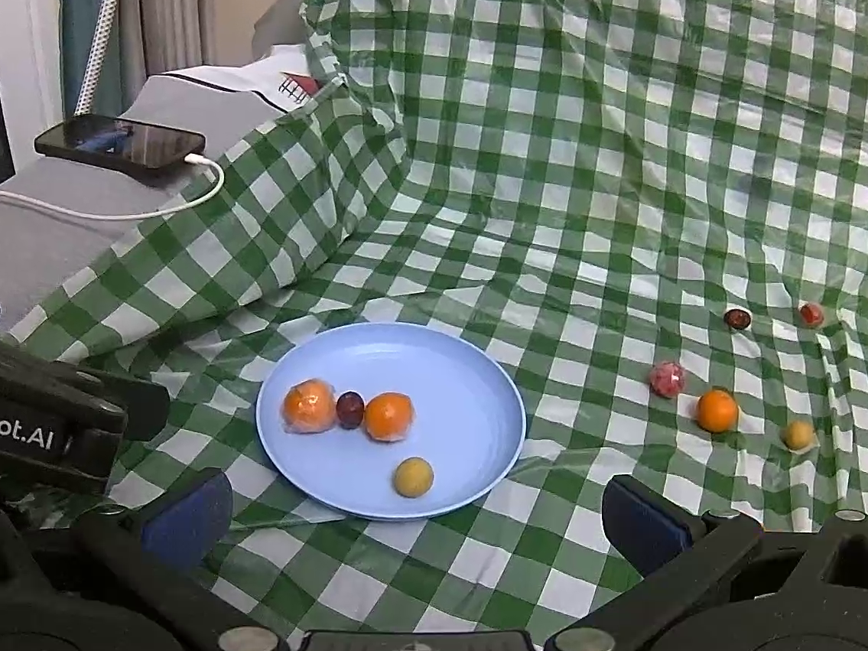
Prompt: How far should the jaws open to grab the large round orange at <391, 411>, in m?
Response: 0.036 meters

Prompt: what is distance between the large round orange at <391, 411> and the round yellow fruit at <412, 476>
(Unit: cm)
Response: 5.5 centimeters

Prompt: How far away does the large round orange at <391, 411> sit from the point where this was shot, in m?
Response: 0.413 meters

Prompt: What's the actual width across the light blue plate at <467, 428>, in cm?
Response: 19.9 centimeters

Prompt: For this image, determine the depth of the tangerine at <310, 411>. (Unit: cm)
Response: 40.8 centimeters

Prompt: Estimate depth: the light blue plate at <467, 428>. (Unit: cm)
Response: 43.6 centimeters

